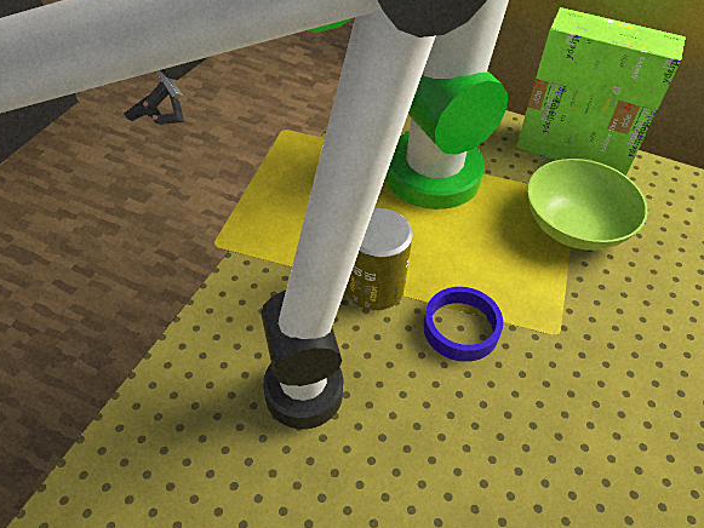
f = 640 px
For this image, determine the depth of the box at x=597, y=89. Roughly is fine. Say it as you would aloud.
Eighty-seven centimetres
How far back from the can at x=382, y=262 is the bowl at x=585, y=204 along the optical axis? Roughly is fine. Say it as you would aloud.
Twenty centimetres
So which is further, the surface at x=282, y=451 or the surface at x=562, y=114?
The surface at x=562, y=114
